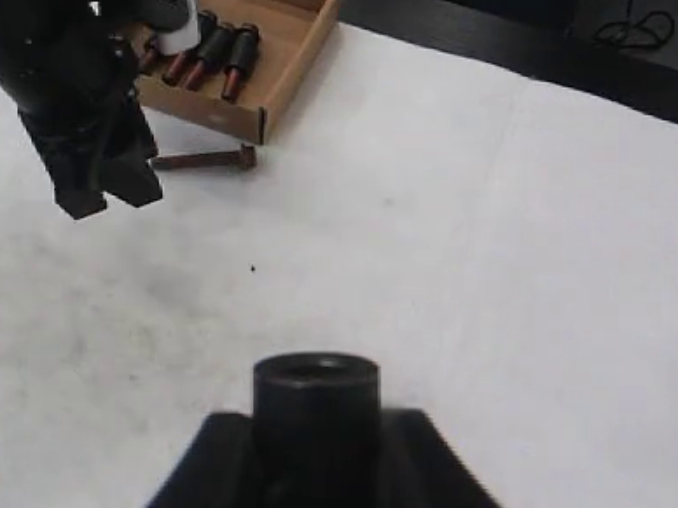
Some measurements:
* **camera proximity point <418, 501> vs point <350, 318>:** point <418, 501>
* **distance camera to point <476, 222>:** 0.60 m
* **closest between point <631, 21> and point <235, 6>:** point <235, 6>
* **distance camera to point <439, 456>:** 0.10 m
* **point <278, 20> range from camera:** 0.69 m
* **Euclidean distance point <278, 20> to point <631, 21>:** 1.28 m
